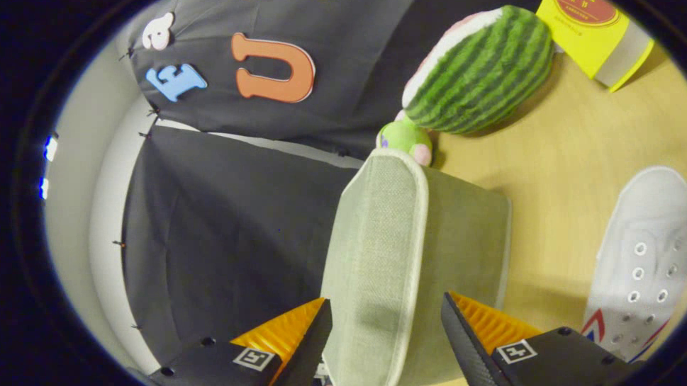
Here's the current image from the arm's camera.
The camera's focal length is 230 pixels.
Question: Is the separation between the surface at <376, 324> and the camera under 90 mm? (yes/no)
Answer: no

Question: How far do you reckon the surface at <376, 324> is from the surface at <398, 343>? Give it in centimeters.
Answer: 2.2 cm

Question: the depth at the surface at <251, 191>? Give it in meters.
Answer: 1.007 m

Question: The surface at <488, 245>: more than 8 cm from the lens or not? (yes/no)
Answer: yes

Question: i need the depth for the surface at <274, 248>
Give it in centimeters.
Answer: 100.1 cm

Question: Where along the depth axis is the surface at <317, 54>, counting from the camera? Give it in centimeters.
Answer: 50.4 cm

